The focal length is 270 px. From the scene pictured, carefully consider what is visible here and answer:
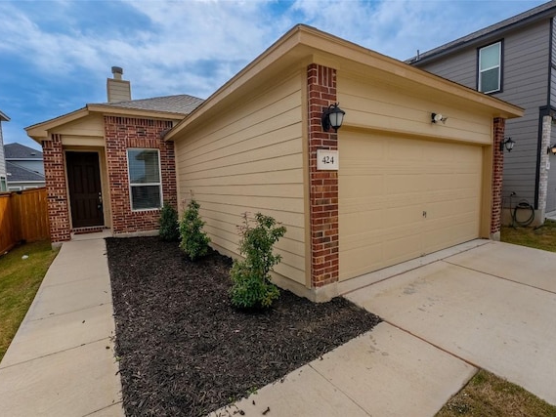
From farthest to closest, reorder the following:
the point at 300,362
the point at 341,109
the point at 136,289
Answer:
1. the point at 136,289
2. the point at 341,109
3. the point at 300,362

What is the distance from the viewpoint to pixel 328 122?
3.27 meters

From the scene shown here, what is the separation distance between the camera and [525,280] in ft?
13.4

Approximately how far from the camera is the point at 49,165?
264 inches

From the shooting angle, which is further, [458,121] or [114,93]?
[114,93]

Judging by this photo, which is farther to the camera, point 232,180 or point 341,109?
point 232,180

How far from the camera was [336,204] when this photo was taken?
3556mm

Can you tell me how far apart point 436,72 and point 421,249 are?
8.85 metres

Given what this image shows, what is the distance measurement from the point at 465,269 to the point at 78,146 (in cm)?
984

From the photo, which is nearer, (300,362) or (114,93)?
(300,362)

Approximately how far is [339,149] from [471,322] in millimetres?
2521

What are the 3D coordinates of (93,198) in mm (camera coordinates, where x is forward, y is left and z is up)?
(8595, 6042, 321)

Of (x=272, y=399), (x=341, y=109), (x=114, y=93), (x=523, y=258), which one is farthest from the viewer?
(x=114, y=93)

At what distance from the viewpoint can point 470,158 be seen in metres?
6.08

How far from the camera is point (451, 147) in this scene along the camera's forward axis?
559 centimetres

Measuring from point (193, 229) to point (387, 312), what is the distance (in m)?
4.04

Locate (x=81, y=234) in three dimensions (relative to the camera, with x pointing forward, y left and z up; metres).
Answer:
(8.10, 6.07, -0.81)

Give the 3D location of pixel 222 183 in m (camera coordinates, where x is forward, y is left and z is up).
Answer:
(5.79, 1.22, 0.55)

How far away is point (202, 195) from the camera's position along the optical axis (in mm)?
6927

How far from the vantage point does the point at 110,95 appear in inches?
377

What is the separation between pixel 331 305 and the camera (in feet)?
11.2

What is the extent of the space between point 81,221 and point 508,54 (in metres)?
14.5

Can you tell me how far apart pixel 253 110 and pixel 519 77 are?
9.16 metres
